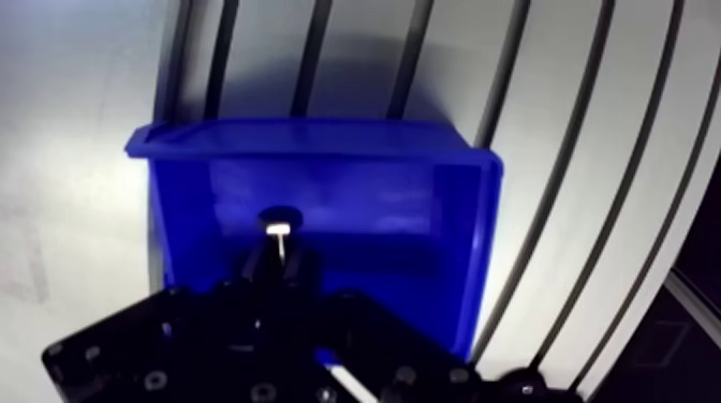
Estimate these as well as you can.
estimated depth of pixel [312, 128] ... 19 cm.
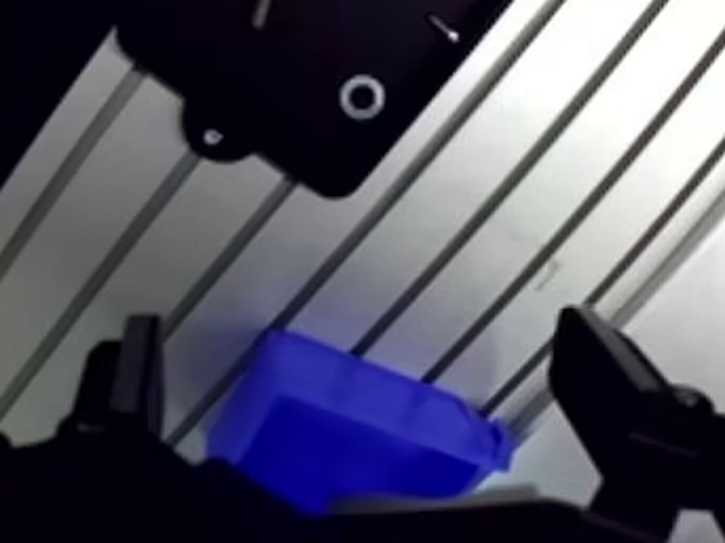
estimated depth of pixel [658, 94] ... 45 cm.
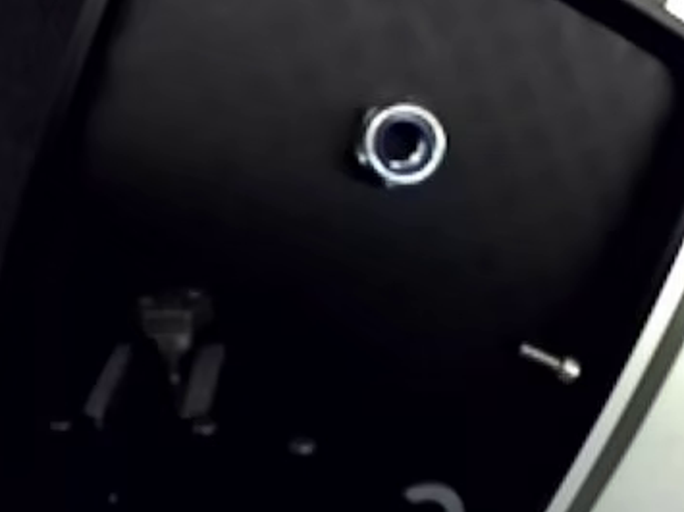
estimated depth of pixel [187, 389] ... 15 cm.
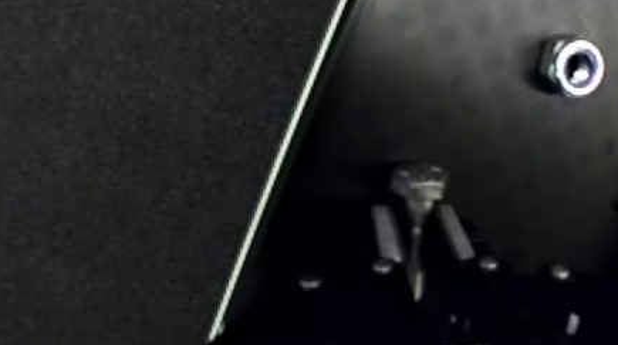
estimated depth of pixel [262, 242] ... 18 cm.
